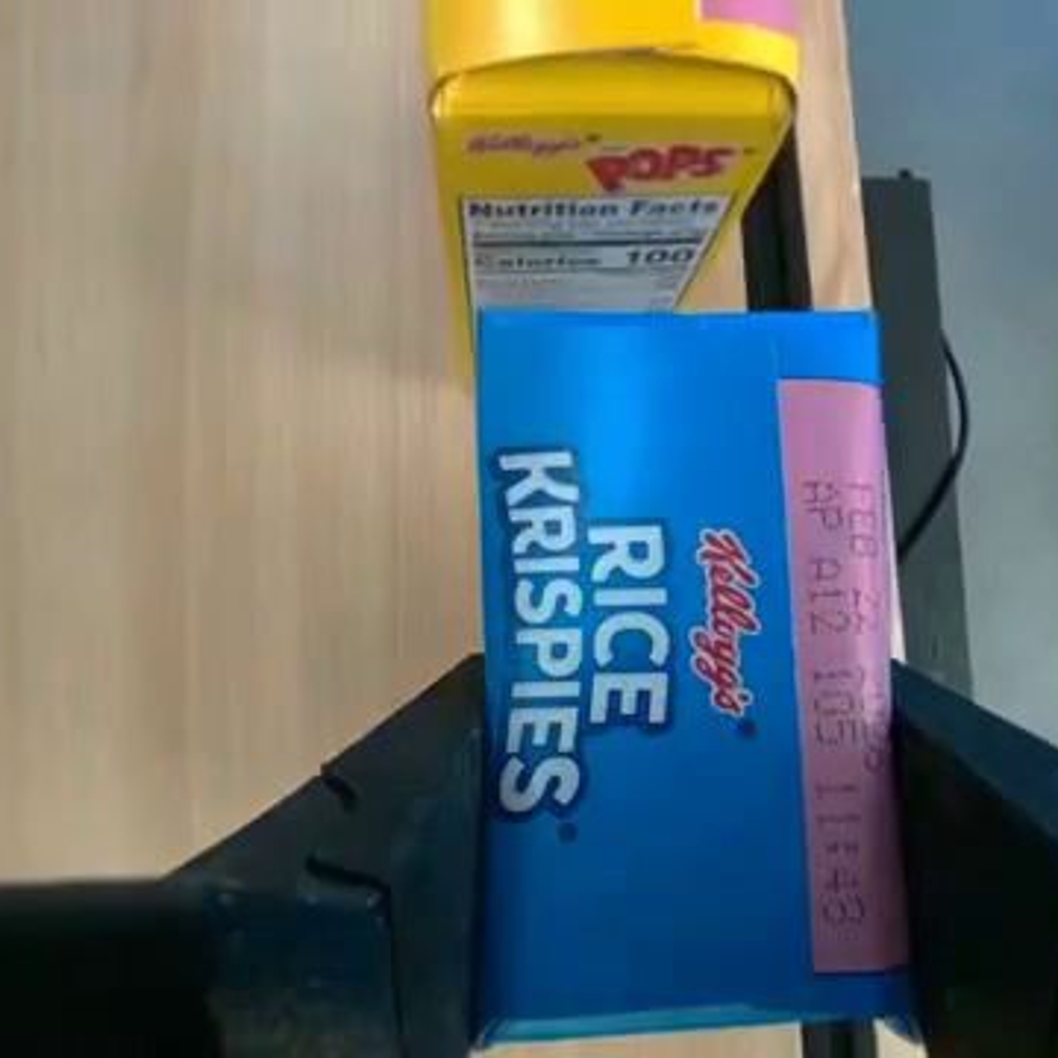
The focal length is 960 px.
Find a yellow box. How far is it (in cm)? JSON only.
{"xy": [615, 101], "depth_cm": 10.6}
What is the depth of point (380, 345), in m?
0.224
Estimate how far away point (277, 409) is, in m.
0.220
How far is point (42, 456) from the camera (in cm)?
21.3
